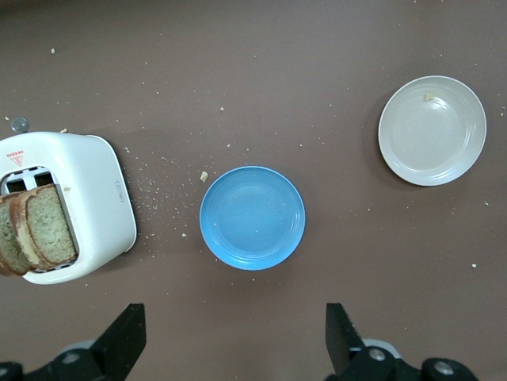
What does the blue plate measure across? A rough figure will do. Approx. 8 inches
Checking: how far is the toaster at (x=81, y=164) from the slice at (x=37, y=217)? A rough figure will do. Approx. 4 inches
Length of the slice at (x=37, y=217)? A rough figure will do. Approx. 4 inches
Depth of the blue plate from the viewer? A rough figure will do. Approx. 23 inches
